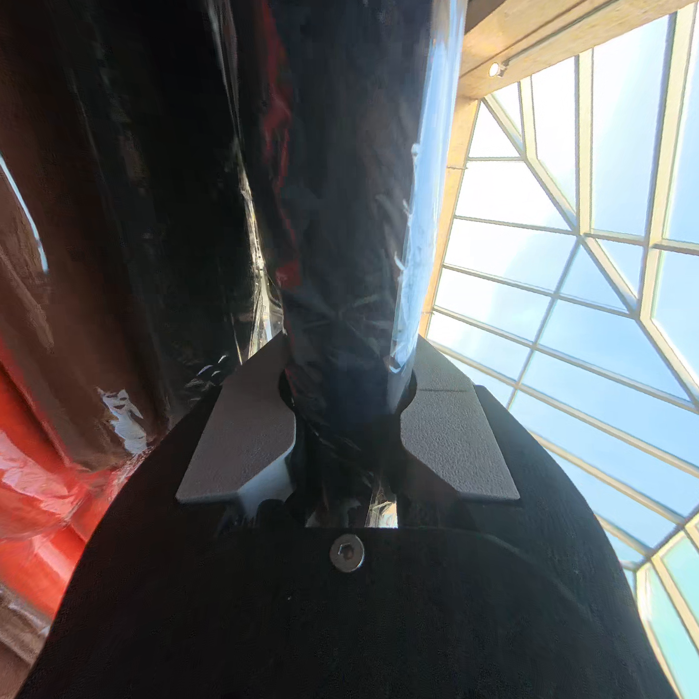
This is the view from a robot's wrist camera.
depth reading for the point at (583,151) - 3.36 m.
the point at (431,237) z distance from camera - 0.07 m.
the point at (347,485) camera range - 0.10 m.
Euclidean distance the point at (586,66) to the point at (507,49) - 0.89 m.
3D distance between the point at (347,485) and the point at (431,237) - 0.08 m.
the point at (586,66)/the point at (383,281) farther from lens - The point at (586,66).
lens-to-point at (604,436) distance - 4.30 m.
